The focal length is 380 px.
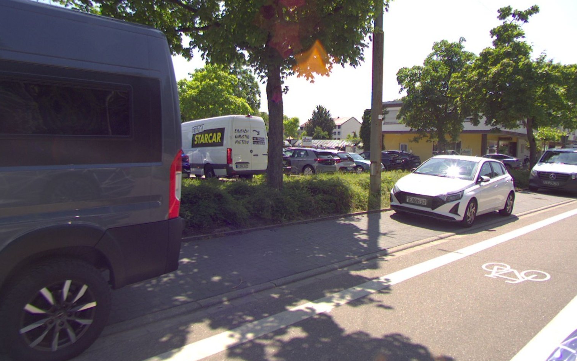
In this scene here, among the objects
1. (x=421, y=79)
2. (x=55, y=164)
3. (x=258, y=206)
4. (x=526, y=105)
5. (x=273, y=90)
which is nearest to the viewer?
(x=55, y=164)

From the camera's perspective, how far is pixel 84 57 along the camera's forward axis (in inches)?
102

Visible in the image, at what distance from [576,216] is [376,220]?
19.2ft

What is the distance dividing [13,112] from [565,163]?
63.6 feet

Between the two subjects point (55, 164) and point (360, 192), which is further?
point (360, 192)

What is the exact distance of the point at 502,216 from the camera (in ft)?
33.1

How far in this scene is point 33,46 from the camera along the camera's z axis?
241 cm

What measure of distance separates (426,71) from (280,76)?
819 inches

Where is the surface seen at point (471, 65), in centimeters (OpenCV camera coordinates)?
(975, -594, 2075)

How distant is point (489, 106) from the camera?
840 inches

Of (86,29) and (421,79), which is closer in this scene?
(86,29)

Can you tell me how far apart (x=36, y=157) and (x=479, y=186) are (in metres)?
8.56

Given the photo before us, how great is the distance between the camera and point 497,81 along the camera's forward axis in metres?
22.1

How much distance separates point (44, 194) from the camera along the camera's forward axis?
2.50 m

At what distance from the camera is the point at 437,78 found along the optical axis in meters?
26.9

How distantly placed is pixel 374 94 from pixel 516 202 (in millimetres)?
5930

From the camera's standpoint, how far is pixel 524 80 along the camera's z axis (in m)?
19.5

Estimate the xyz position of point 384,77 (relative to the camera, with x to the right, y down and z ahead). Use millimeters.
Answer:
(2758, -2859, 11012)

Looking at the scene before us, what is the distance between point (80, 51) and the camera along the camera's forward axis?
263 cm

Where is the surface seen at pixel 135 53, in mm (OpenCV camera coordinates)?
(-1217, -968, 2907)

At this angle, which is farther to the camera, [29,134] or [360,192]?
[360,192]

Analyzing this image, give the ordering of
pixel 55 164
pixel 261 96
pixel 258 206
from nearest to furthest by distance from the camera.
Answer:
pixel 55 164
pixel 258 206
pixel 261 96

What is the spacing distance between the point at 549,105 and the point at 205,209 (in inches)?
787
